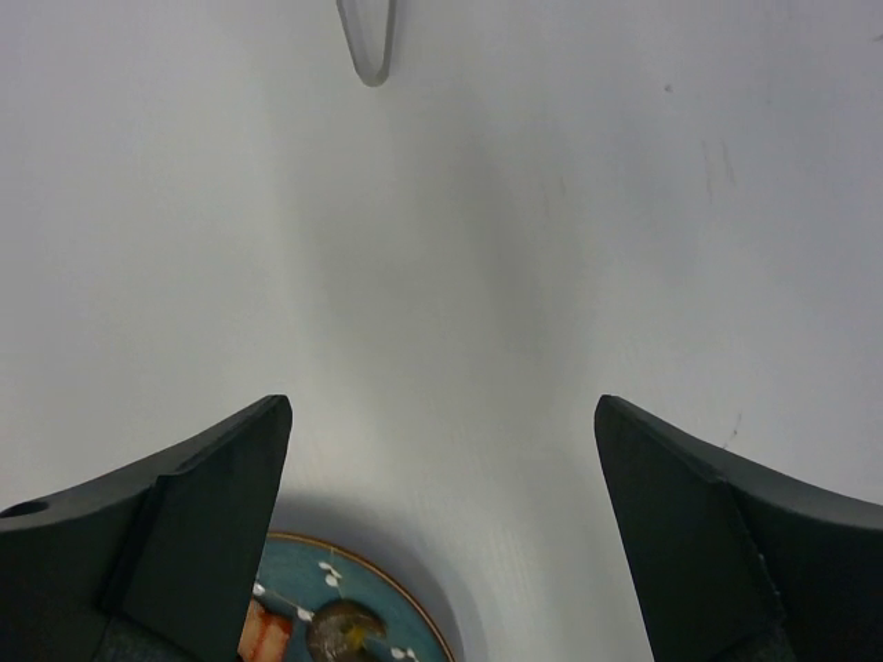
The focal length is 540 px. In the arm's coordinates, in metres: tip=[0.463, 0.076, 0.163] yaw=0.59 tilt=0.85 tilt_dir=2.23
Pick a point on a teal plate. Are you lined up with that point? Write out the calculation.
Teal plate: pixel (313, 573)
Spot straight below the gripper: (467, 365)
Error right in the picture ~ -0.085 m
Error up in the picture ~ -0.112 m
Picture right, in the arm's axes = (cos(yaw), sin(yaw)) = (cos(0.59), sin(0.59)) = (0.831, 0.556)
Picture up, in the arm's axes = (-sin(yaw), cos(yaw)) = (-0.556, 0.831)
Move = error right * picture right + error up * picture up = -0.085 * (0.831, 0.556) + (-0.112) * (-0.556, 0.831) = (-0.008, -0.140) m
New position = tip + move = (0.463, 0.076) + (-0.008, -0.140) = (0.455, -0.064) m
Distance to move = sqrt((-0.008)**2 + (-0.140)**2) = 0.140 m
Lined up (within 0.02 m)? 0.140 >= 0.02, so no
